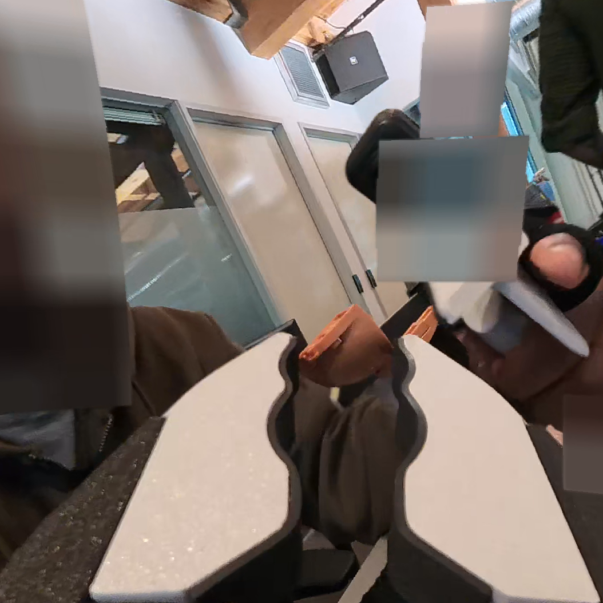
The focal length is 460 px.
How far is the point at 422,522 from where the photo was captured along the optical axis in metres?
0.07

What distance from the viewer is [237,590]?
0.06 meters

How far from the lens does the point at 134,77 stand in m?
2.71

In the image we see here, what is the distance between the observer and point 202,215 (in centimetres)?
289.1

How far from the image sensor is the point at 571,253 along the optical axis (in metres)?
0.17

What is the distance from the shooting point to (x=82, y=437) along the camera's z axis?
367mm

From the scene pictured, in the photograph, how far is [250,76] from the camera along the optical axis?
11.636 feet

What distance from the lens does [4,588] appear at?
0.202 ft
